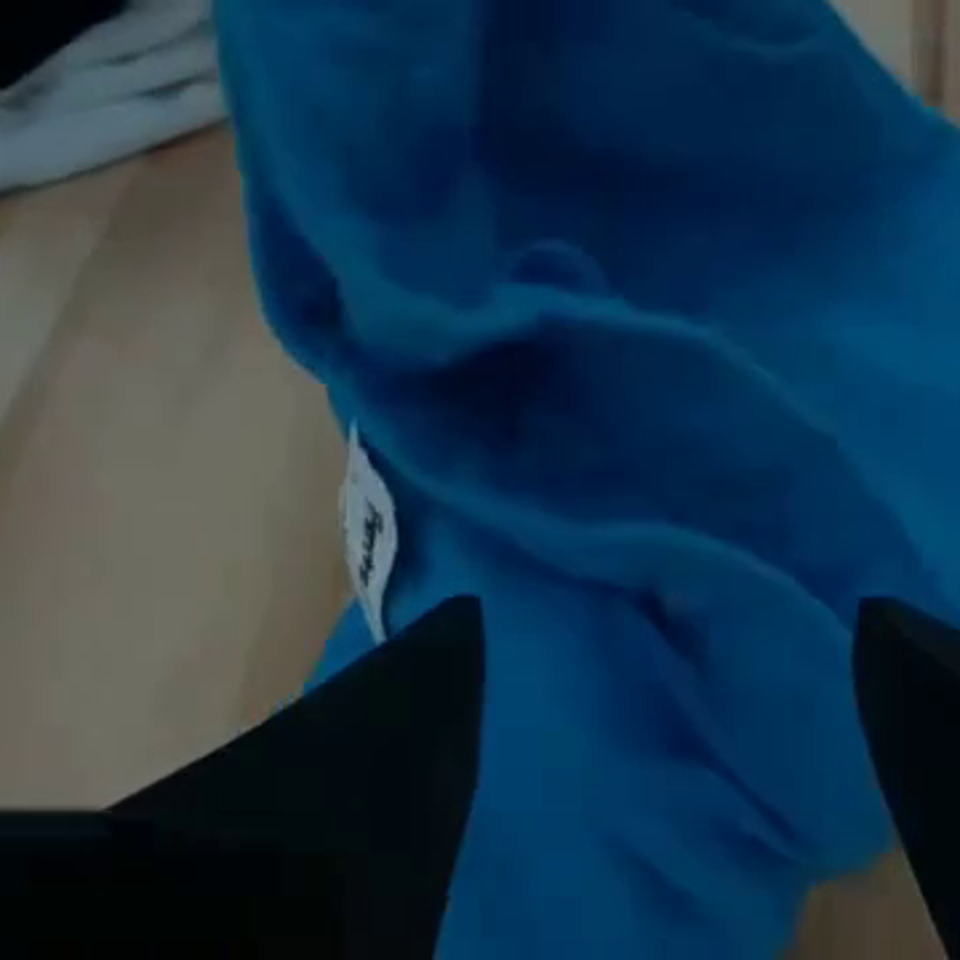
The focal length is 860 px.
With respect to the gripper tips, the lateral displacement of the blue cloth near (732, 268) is 0.030 metres to the right.
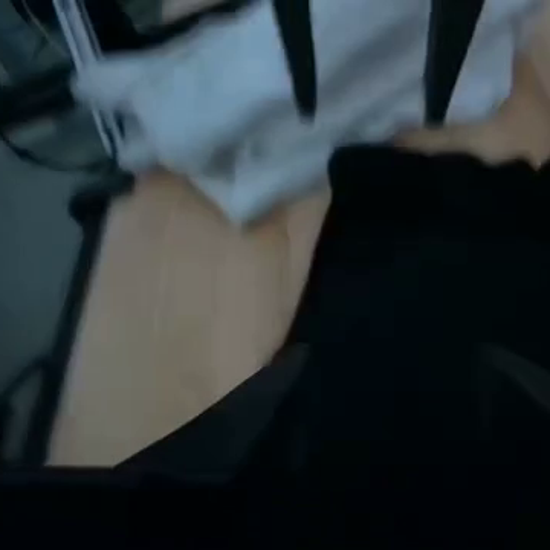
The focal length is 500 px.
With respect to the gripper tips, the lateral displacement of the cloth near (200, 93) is 0.113 metres to the left.
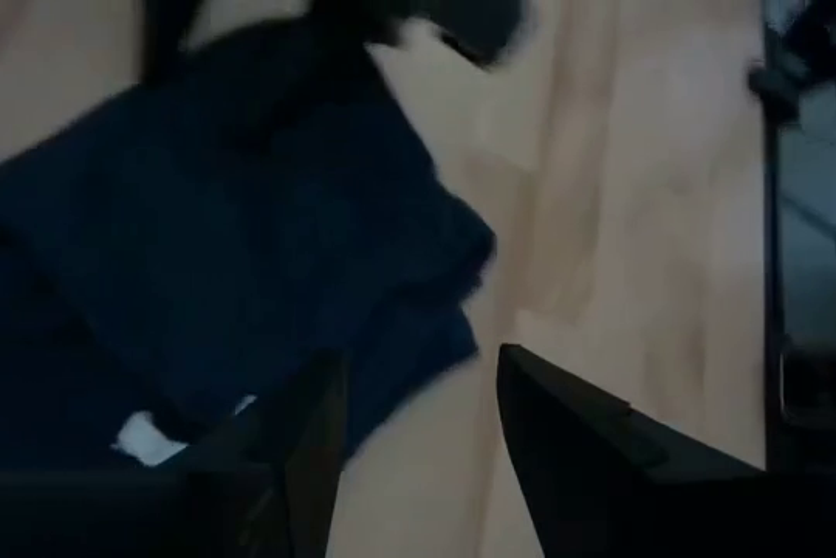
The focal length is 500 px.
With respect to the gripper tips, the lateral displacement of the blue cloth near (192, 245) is 0.085 metres to the left.
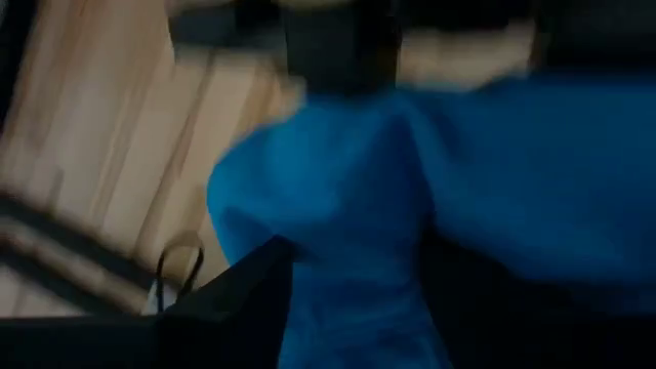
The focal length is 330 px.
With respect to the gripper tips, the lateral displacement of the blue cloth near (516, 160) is 0.035 metres to the right.
